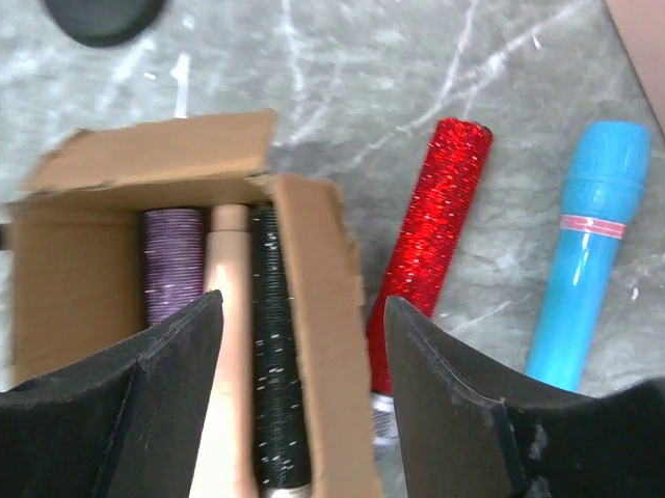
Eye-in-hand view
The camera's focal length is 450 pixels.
I want to know how far the glittery red microphone located at column 430, row 228 is from the camera. Roughly is fine.
I'd estimate 288 mm.
Which of these is closer to the viewer: the spot at column 34, row 252 or the spot at column 388, row 107?
The spot at column 34, row 252.
Distance from camera to the spot at column 110, row 121: does it exceed 200 mm? (Y/N)
Y
